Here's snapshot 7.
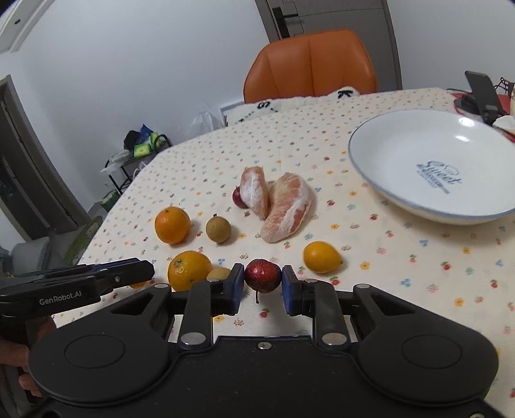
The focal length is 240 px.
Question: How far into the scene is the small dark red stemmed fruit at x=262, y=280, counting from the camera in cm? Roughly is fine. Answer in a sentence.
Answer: That's 14 cm.

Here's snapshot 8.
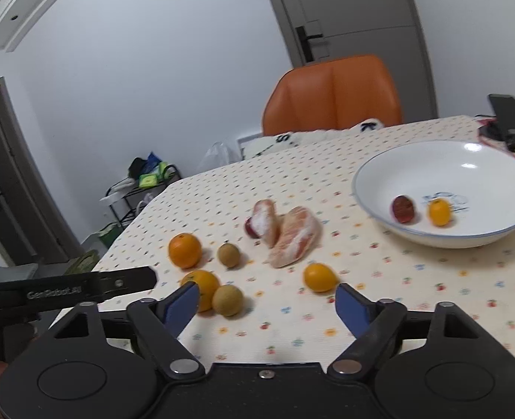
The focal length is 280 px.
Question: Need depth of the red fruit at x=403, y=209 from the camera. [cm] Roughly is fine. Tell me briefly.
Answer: 24 cm, roughly.

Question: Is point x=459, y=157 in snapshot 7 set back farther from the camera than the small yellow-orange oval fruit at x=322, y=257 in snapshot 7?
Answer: yes

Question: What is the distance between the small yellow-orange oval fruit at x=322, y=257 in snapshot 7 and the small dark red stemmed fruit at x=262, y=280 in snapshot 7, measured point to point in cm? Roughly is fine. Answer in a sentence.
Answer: I'd say 5 cm.

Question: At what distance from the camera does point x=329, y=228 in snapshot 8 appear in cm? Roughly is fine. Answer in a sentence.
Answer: The camera is 29 cm from point x=329, y=228 in snapshot 8.

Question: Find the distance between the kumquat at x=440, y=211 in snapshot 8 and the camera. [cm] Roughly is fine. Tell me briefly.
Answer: Close to 21 cm.

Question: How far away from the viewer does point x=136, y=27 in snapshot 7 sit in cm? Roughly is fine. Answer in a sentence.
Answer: I'd estimate 119 cm.

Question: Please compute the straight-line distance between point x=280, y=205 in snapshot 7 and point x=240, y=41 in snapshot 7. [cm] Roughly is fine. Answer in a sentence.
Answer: It comes to 160 cm.

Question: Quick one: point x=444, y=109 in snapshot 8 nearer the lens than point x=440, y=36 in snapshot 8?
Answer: no

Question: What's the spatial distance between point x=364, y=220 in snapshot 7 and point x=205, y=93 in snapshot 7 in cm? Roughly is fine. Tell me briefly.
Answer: Estimated: 171 cm.

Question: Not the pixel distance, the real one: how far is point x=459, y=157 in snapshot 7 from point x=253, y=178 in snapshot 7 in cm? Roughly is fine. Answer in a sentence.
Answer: I get 24 cm.

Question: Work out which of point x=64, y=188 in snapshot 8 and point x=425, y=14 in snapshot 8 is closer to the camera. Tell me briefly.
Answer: Point x=425, y=14 in snapshot 8, it seems.

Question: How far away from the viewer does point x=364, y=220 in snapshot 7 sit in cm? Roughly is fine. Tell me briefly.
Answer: 20 cm, roughly.

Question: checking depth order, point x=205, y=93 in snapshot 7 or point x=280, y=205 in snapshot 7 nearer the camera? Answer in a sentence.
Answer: That's point x=280, y=205 in snapshot 7.

